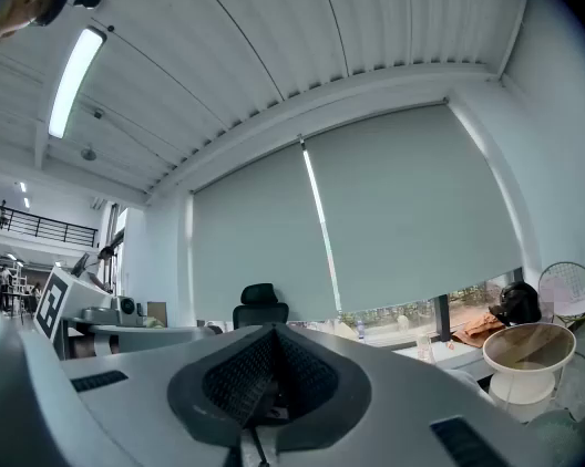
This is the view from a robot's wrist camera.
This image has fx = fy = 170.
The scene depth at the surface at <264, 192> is 174cm.
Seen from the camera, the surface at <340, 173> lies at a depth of 151cm.
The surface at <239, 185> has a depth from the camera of 188cm.
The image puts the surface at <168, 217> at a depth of 201cm.
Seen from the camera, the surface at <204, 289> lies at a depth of 175cm.
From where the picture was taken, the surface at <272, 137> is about 173cm away.
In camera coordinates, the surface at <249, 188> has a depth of 182cm.
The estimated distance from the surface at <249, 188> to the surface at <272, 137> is 62cm.
